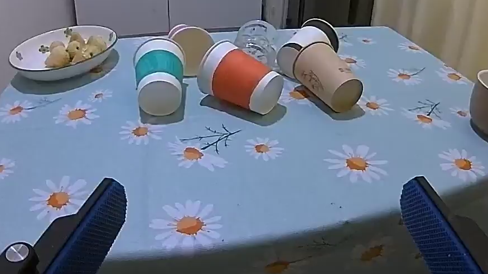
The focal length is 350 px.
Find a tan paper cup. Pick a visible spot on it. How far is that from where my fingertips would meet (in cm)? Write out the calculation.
Where the fingertips would meet: pixel (265, 176), depth ≈ 13.1 cm
Tan paper cup: pixel (328, 76), depth ≈ 43.4 cm
Ahead = object depth - fingertip depth = 43.4 - 13.1 = 30.3 cm
Right of the fingertips ≈ 8.0 cm
Down from the fingertips ≈ -4.8 cm
Straight-line distance = √(ahead² + right² + down²) = √(30.3² + 8.0² + (-4.8)²) = 31.7 cm
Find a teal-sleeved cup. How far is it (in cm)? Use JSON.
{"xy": [156, 76], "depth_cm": 39.4}
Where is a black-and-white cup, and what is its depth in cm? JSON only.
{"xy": [312, 38], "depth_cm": 52.2}
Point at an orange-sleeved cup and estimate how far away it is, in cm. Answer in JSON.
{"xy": [239, 78], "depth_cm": 41.3}
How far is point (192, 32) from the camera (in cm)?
49.4
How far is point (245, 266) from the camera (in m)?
0.269
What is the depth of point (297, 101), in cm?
46.9
